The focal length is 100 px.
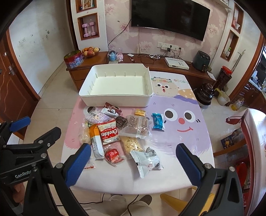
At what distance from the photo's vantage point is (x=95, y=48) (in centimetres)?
105.9

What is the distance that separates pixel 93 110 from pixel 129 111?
0.516 feet

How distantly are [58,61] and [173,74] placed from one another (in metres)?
2.619

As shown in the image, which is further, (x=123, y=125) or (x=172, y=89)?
(x=172, y=89)

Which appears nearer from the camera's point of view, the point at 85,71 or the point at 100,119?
the point at 100,119

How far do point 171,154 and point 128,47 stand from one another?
59.58 inches

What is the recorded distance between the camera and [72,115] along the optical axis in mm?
430

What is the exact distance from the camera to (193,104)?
0.474m

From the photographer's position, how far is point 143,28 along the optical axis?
1011mm

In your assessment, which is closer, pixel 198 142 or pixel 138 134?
pixel 138 134

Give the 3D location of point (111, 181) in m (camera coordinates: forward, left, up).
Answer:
(0.289, 0.073, -0.229)

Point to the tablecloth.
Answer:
(191, 149)

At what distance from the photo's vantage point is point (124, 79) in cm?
56.1

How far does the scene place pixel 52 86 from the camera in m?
1.550

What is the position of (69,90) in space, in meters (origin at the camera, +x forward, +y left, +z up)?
(1.452, 1.075, 0.410)

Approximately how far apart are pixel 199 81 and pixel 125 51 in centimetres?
123.0

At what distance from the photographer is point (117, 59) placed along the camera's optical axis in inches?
48.56

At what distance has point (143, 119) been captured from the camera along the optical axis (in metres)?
0.368
